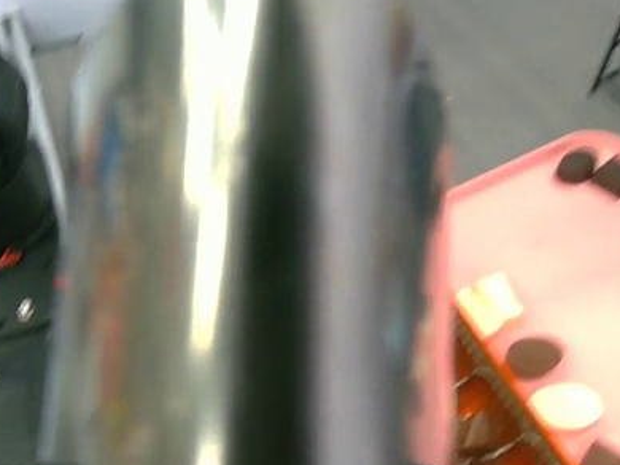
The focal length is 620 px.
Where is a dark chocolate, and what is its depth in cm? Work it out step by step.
Position in the image: (530, 357)
Edges: (534, 338), (534, 379)
Size in pixels = 379 - 338 = 41 px
Real size: about 2.6 cm
Distance from the camera = focal length * real size / size in pixels = 620 * 2.6 / 41 = 39.3 cm
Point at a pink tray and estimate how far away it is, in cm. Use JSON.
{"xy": [616, 281], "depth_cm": 42.4}
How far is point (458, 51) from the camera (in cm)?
57.5
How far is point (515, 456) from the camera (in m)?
0.328
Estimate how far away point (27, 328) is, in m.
0.428
